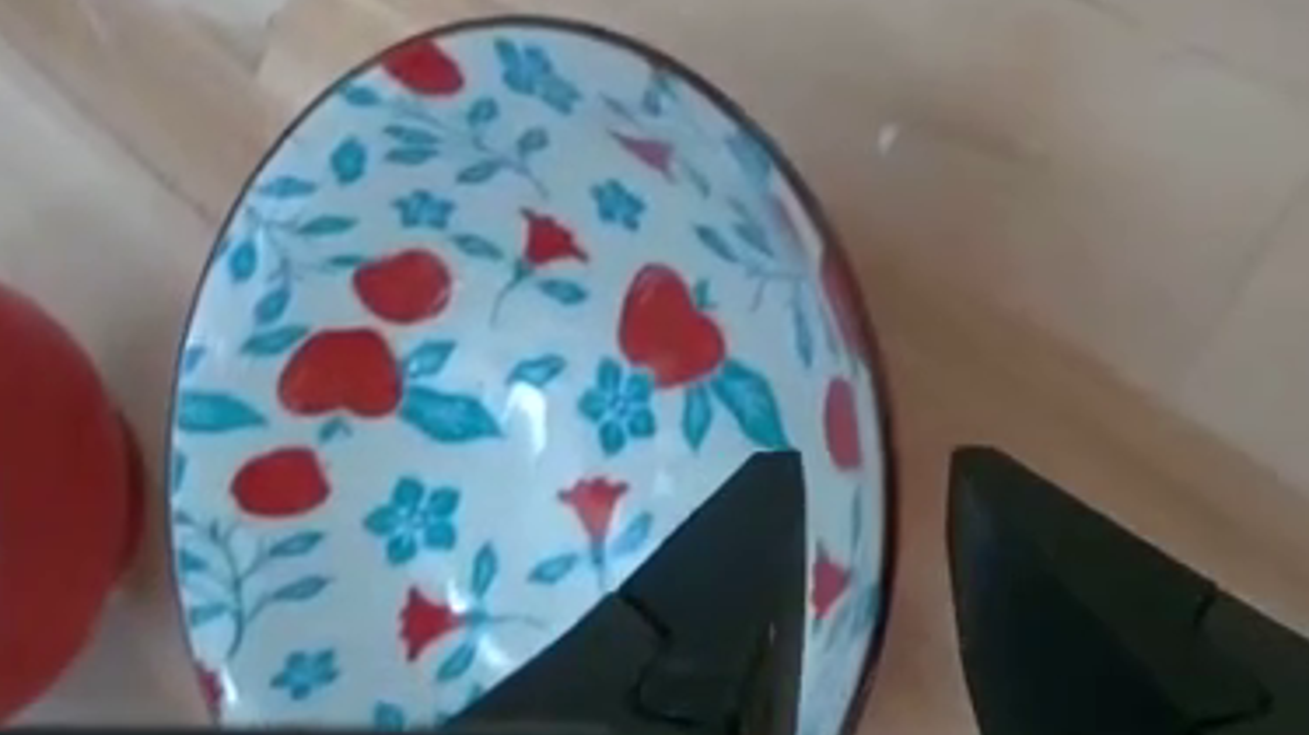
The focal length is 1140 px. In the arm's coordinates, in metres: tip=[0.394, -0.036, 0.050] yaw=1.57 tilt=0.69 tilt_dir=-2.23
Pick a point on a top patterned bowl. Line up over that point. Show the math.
Top patterned bowl: pixel (530, 316)
Where the gripper would land: (1088, 461)
Offset right in the image ≈ -0.085 m
Offset up in the image ≈ 0.022 m
Image right, in the arm's axes = (cos(yaw), sin(yaw)) = (cos(1.57), sin(1.57)) = (0.001, 1.000)
Image up, in the arm's axes = (-sin(yaw), cos(yaw)) = (-1.000, 0.001)
Move = offset right × image right + offset up × image up = -0.085 × (0.001, 1.000) + 0.022 × (-1.000, 0.001) = (-0.022, -0.085) m
Goal = tip + move = (0.394, -0.036) + (-0.022, -0.085) = (0.372, -0.121) m
Distance to move = √((-0.022)² + (-0.085)²) = 0.088 m
Lined up already (within 0.02 m)? 0.088 ≥ 0.02, so no
